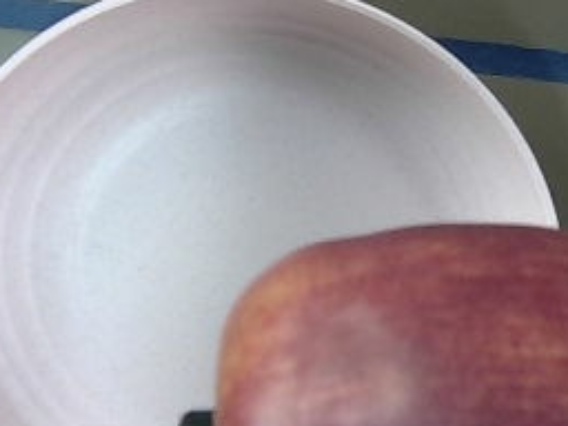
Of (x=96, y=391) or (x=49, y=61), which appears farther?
(x=96, y=391)

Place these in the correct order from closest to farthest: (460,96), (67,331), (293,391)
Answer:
1. (293,391)
2. (460,96)
3. (67,331)

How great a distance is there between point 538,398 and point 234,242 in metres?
0.23

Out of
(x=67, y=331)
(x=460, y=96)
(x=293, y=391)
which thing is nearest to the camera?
(x=293, y=391)

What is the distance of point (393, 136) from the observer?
1.058 ft

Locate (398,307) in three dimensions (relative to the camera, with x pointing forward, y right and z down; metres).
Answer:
(0.126, 0.014, 0.011)

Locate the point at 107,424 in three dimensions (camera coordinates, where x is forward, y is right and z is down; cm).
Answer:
(35.9, -5.9, 7.2)

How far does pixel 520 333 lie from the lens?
122 millimetres

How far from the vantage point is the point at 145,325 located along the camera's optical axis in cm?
35.0

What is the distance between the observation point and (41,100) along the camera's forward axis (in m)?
0.32

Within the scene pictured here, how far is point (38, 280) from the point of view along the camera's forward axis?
346mm

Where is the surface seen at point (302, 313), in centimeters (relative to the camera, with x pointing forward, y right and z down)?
(13.1, 0.2, 1.3)

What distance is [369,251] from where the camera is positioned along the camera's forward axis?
13.6 cm

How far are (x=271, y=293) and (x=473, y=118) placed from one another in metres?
0.18

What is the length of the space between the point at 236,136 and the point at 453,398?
0.713 feet

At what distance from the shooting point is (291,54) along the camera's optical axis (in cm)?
31.3

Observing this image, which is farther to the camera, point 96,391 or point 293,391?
point 96,391

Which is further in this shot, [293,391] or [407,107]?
[407,107]

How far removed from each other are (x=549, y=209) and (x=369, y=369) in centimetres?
19.5

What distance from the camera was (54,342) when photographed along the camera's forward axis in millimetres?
352

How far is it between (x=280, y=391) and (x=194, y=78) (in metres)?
0.21

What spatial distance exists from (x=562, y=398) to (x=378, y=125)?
209 millimetres

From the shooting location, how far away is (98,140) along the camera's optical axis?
330 mm
